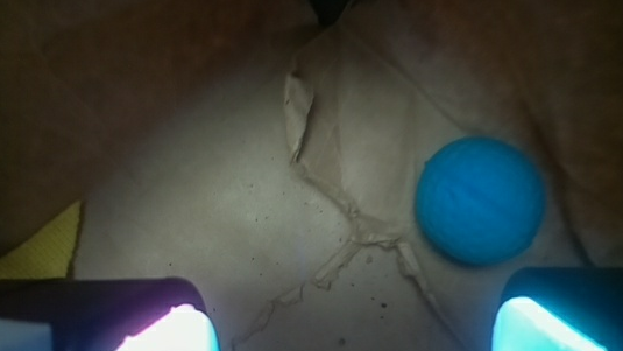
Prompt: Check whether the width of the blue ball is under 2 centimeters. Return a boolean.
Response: false

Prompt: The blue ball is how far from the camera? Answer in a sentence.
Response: That's 11.8 centimeters.

